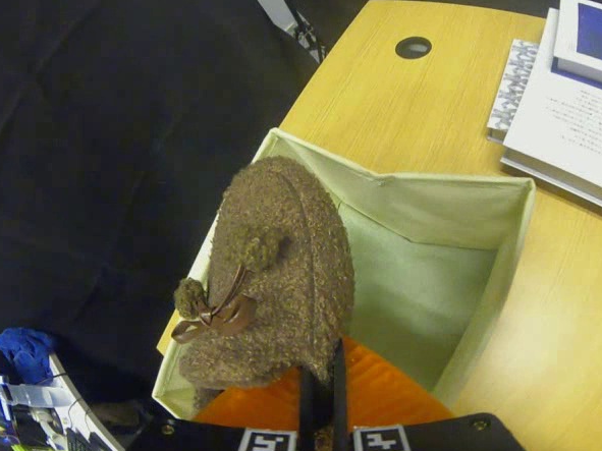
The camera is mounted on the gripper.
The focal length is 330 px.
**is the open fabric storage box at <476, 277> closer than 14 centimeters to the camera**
No.

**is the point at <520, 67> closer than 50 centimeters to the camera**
Yes.

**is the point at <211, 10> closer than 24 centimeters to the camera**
No.

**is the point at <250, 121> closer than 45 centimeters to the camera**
No.

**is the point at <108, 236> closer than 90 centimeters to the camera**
Yes.

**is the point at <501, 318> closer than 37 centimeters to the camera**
Yes.

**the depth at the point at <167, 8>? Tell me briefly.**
The depth is 53.8 centimeters.

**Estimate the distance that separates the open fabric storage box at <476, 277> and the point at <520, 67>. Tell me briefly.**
Approximately 28.6 centimeters.

